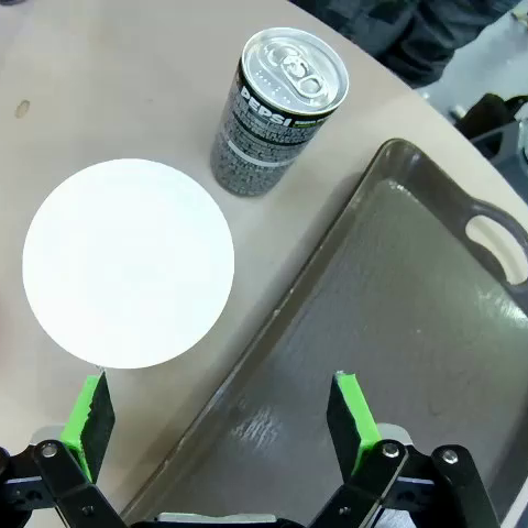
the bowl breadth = 113 millimetres
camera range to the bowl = 213 millimetres
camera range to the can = 162 millimetres
